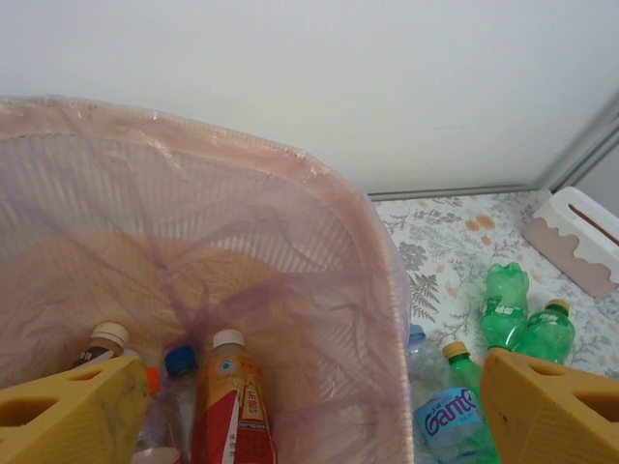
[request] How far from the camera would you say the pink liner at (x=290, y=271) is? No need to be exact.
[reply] Its depth is about 28 cm.
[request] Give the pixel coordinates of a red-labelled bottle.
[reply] (x=232, y=406)
